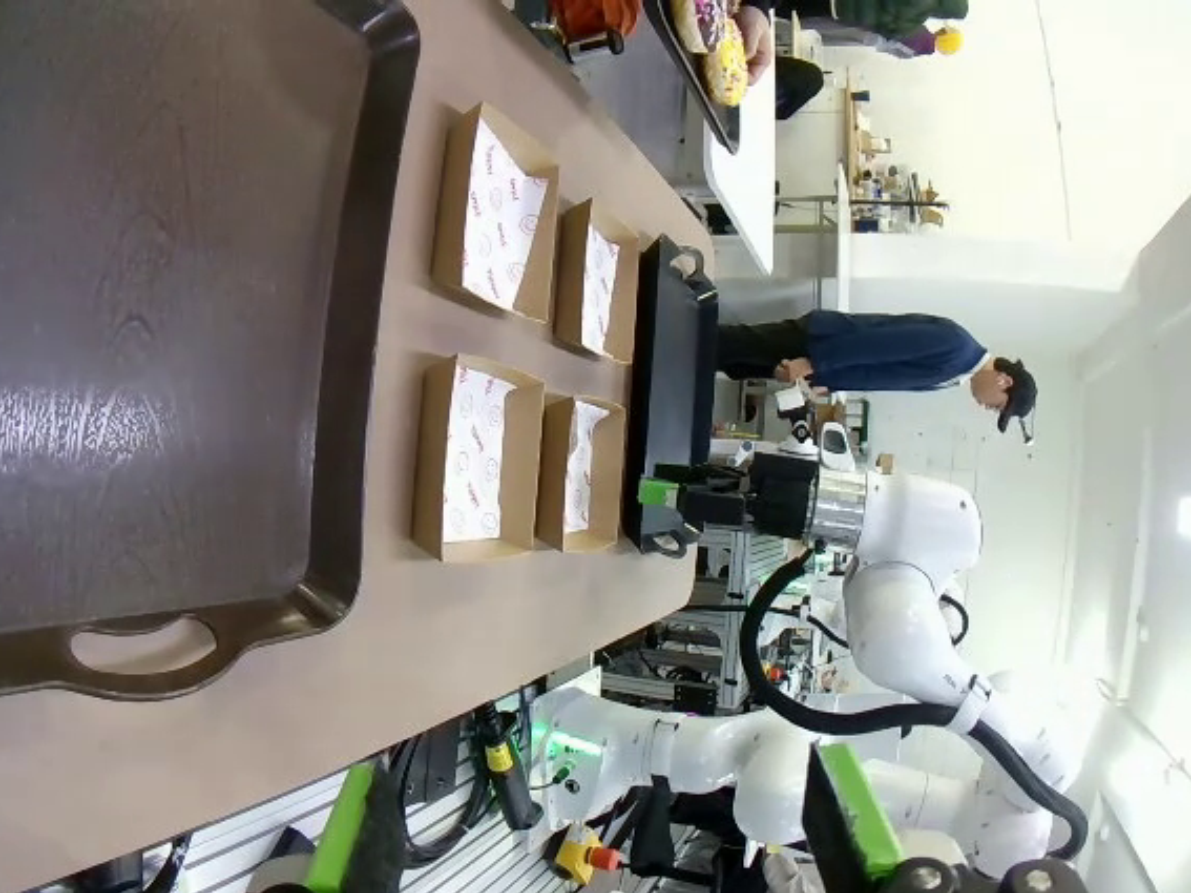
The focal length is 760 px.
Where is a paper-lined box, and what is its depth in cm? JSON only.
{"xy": [479, 435], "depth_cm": 59.0}
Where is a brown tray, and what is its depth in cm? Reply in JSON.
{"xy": [181, 162], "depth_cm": 29.7}
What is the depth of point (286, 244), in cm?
37.5
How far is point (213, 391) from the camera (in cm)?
34.1
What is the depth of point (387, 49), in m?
0.408
